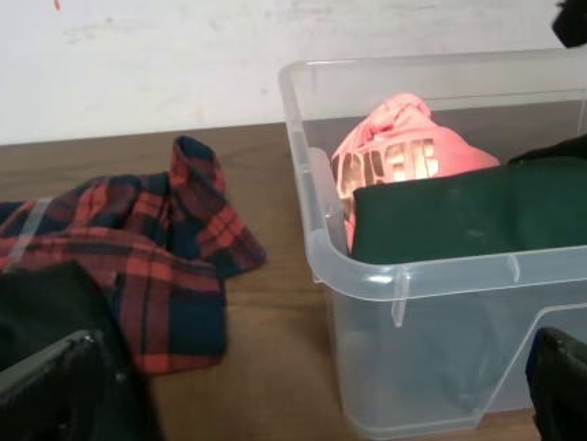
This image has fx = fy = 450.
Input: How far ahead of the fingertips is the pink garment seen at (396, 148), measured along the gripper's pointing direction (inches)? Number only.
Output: 11.0
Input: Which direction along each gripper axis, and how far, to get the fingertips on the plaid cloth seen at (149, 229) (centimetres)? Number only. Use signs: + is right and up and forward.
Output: -11.9, -9.8, 21.8
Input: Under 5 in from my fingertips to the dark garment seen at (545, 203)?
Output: Nope.
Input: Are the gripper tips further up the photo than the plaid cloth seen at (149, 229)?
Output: Nope.
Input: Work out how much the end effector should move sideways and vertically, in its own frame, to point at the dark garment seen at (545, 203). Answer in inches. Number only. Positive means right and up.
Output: 5.8, -2.1
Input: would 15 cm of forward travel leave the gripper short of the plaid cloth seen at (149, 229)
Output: Yep.
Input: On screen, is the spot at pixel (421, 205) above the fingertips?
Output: Yep.
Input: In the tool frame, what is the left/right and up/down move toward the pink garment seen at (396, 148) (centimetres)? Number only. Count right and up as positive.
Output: 7.4, -5.5
